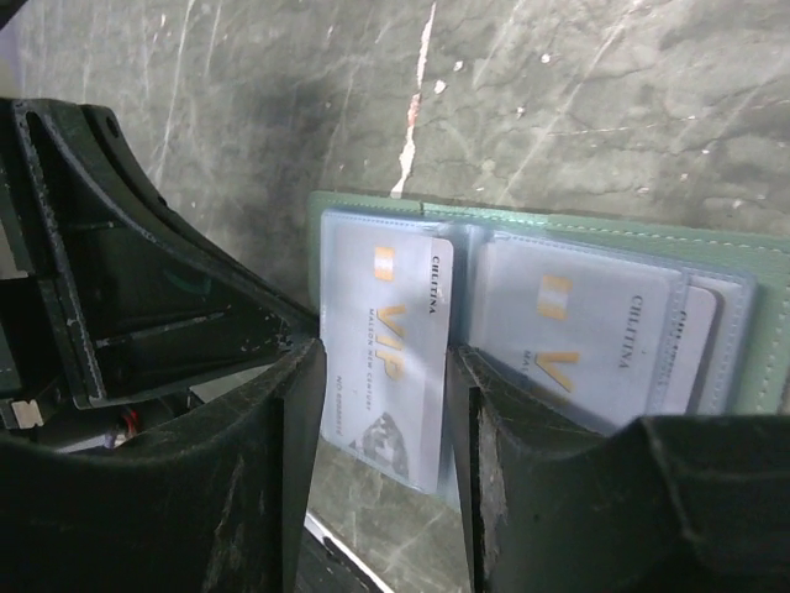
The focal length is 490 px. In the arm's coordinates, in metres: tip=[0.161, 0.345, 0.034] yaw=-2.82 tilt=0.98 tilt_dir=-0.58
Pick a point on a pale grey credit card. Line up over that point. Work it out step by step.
Pale grey credit card: pixel (385, 271)
Spot straight below the gripper: (417, 341)
Gap right in the image ≈ -0.013 m
Gap up in the image ≈ 0.021 m
Image right, in the arm's axes = (cos(yaw), sin(yaw)) = (cos(-2.82), sin(-2.82)) = (-0.949, -0.316)
Image up, in the arm's axes = (-sin(yaw), cos(yaw)) = (0.316, -0.949)
Move = gap right * image right + gap up * image up = -0.013 * (-0.949, -0.316) + 0.021 * (0.316, -0.949) = (0.019, -0.016) m
Goal = tip + move = (0.161, 0.345) + (0.019, -0.016) = (0.180, 0.329) m
Length of the move = sqrt(0.019^2 + (-0.016)^2) = 0.025 m
Lined up to begin with (within 0.02 m)? 0.025 >= 0.02, so no
